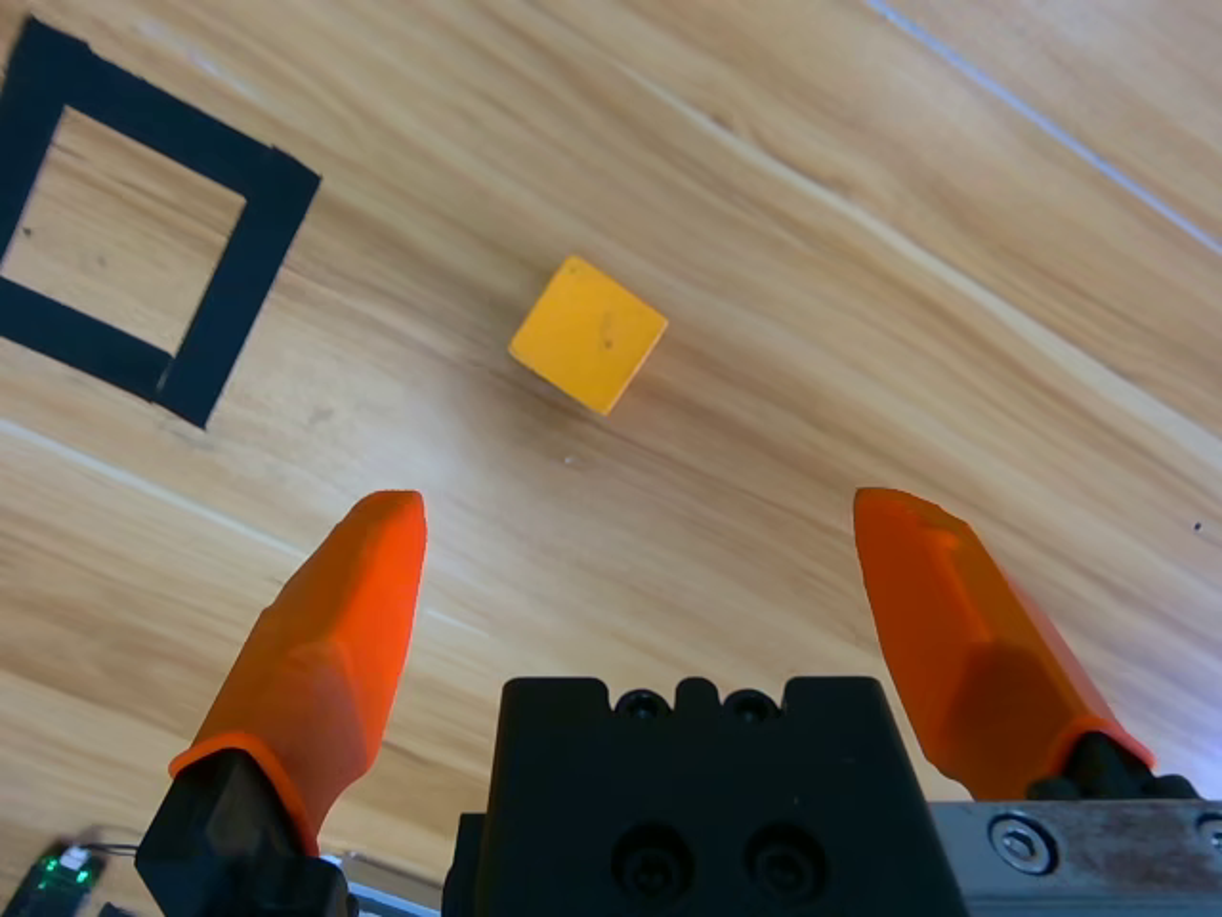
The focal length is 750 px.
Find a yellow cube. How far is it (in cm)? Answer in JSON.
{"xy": [589, 335], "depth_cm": 25.0}
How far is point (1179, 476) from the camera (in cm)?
33.6
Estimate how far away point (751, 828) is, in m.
0.07
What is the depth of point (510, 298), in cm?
28.2
